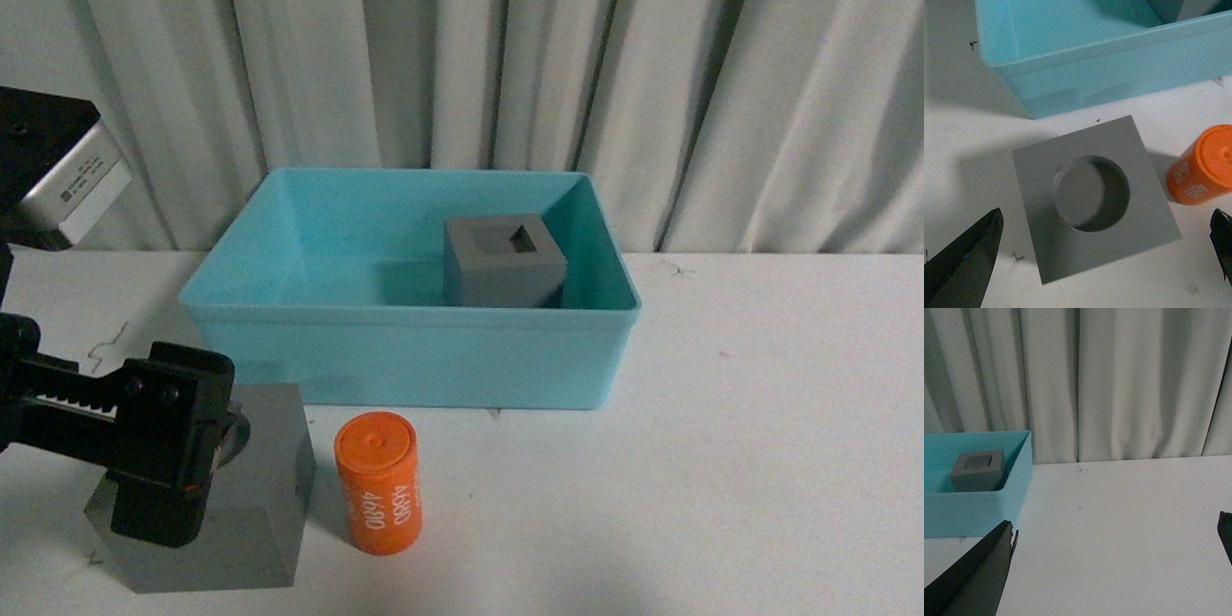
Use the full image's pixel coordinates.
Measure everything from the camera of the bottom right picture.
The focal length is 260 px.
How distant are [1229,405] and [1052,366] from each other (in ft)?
1.357

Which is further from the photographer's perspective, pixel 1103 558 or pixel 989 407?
pixel 989 407

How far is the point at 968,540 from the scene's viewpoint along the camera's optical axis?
18.08 inches

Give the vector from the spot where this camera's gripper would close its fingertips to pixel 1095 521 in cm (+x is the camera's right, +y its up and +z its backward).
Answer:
(2.3, -9.0, -38.8)

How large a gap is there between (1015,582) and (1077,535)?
0.431 feet

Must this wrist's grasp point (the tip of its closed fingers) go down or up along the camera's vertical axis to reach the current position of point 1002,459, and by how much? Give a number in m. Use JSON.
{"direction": "up", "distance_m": 0.030}

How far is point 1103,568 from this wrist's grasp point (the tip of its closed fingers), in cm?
33.1

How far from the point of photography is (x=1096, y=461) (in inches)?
26.66

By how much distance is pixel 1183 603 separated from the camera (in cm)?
34.2

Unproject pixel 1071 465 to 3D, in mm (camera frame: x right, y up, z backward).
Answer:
(-15, -11, -663)

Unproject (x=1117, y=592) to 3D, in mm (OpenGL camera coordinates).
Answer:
(56, -187, -360)

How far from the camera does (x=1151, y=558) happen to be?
408 mm

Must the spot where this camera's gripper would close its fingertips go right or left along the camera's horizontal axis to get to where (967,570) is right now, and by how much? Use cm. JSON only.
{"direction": "left", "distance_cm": 4.2}

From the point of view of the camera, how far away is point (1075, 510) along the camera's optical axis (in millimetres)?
516

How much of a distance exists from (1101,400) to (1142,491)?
22.1 centimetres

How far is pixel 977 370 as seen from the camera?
0.551 m

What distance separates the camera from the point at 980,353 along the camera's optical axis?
20.55 inches

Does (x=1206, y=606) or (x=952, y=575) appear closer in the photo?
(x=952, y=575)

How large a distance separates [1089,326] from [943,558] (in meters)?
0.488

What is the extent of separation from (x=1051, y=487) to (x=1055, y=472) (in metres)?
0.062

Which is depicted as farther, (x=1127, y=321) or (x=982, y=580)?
(x=1127, y=321)

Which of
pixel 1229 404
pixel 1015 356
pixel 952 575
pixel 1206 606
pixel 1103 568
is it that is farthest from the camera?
pixel 1229 404

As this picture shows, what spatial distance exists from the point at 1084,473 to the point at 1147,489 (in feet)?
0.517

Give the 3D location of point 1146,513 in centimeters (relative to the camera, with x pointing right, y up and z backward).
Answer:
(13.6, -10.2, -50.0)

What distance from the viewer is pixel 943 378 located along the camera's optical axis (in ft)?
1.839

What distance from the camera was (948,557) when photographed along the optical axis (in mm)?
429

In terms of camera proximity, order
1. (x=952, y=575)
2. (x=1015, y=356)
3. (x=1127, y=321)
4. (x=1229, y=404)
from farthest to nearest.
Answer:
(x=1229, y=404) > (x=1015, y=356) > (x=1127, y=321) > (x=952, y=575)
